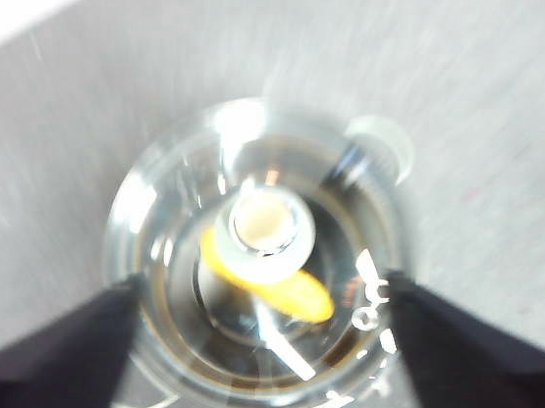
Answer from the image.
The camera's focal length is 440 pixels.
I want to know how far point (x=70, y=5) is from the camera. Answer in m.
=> Roughly 0.573 metres.
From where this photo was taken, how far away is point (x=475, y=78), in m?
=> Roughly 0.550 metres.
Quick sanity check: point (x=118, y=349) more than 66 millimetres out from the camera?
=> Yes.
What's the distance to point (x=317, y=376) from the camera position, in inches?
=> Roughly 12.9 inches.
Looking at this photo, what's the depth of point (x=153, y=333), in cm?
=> Roughly 32.5 centimetres.
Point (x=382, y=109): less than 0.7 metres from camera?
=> Yes.
